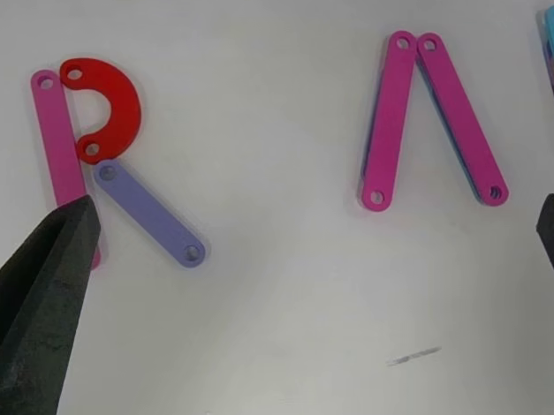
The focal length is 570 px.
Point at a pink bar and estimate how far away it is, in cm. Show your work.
Location: (473, 147)
Endpoints: (424, 34), (498, 205)
Size in the image = sqrt((498 - 424)**2 + (205 - 34)**2) = 186 px
Actual size ~ 13.2 cm
Distance from the camera = focal length * actual size / size in the image = 570 * 13.2 / 186 = 40.5 cm
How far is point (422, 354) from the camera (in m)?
0.372
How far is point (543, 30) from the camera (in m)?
0.432
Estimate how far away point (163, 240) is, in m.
0.352
